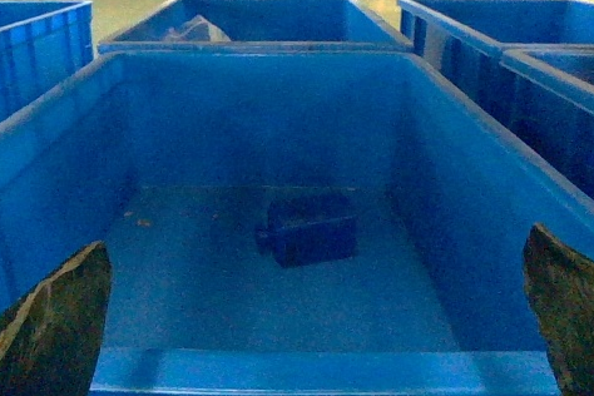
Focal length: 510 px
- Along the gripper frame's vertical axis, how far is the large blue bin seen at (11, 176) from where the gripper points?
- 0.101 m down
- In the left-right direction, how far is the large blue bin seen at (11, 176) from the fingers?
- 0.166 m to the left
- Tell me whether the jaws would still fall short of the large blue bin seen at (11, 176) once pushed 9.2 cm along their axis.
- yes
